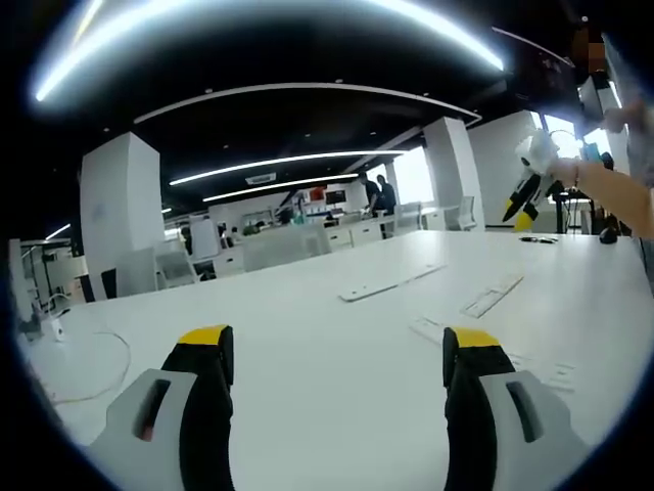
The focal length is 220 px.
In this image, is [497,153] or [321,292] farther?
[497,153]

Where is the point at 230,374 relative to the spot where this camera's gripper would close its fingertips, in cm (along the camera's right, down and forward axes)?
(-4.9, 1.4, -4.1)

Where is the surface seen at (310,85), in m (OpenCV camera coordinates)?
(-0.363, -2.321, 2.511)

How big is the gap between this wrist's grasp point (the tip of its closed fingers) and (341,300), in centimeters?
44.4

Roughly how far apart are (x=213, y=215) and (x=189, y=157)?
200.6cm

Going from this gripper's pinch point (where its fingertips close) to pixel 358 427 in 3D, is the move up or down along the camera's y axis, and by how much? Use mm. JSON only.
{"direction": "down", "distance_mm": 133}

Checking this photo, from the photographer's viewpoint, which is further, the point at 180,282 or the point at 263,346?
the point at 180,282

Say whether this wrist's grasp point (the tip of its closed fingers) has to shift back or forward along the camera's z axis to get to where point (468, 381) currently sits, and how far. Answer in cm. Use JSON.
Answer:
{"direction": "back", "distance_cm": 6.9}

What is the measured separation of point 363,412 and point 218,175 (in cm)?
574.9

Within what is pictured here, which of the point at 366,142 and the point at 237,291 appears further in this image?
the point at 366,142

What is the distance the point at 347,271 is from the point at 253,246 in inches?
26.51

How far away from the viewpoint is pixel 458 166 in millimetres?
3599

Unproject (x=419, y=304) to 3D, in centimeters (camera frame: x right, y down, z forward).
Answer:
(18.4, 13.0, 43.1)

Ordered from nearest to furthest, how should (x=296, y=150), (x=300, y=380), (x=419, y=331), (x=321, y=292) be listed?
1. (x=300, y=380)
2. (x=419, y=331)
3. (x=321, y=292)
4. (x=296, y=150)

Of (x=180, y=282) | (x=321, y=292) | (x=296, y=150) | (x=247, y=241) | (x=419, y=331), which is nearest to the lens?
(x=419, y=331)

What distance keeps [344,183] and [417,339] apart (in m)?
5.76

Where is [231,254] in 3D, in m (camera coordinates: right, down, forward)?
(-1.398, 0.130, 2.678)

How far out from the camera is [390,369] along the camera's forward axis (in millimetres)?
245

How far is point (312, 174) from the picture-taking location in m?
5.68

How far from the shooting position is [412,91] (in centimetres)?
290.3

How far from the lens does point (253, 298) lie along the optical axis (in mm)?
682

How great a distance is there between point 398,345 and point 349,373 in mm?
93

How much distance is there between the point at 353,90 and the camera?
2.84 metres

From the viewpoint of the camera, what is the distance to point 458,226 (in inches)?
133.11

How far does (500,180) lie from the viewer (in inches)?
149.00

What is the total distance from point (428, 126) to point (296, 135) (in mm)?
2970

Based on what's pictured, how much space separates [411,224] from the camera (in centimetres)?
274.7
